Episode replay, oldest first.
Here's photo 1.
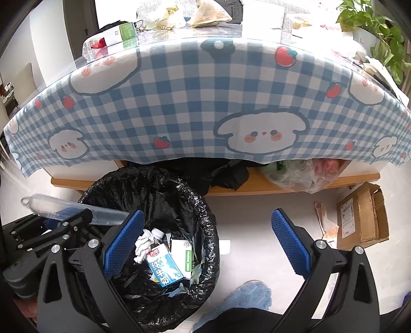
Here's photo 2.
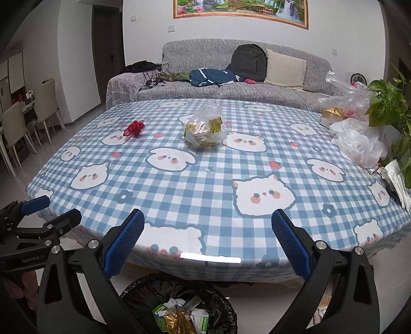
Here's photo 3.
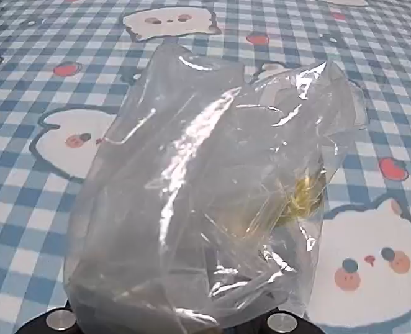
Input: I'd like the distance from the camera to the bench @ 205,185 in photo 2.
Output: Looks like 254 millimeters.
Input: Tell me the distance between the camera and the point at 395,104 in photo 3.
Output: The point at 395,104 in photo 3 sits about 309 millimeters away.
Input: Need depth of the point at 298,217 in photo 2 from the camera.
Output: The point at 298,217 in photo 2 sits about 201 millimeters away.
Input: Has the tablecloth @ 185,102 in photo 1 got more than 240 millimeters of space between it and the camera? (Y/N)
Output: N
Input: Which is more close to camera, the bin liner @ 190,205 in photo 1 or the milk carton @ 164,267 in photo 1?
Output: I'd say the bin liner.
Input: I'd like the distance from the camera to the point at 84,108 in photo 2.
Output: Approximately 2014 millimeters.
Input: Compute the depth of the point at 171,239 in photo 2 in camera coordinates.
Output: It's roughly 181 millimeters from the lens.
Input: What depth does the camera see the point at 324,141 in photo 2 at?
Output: That's 380 millimeters.
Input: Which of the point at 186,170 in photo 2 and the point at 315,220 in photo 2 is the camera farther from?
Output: The point at 186,170 in photo 2 is more distant.
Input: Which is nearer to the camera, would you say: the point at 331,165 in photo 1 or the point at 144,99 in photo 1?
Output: Going with the point at 144,99 in photo 1.
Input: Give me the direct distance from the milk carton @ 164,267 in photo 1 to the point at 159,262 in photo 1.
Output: Roughly 17 millimeters in a straight line.
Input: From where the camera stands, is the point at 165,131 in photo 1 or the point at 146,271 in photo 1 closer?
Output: Should be the point at 165,131 in photo 1.
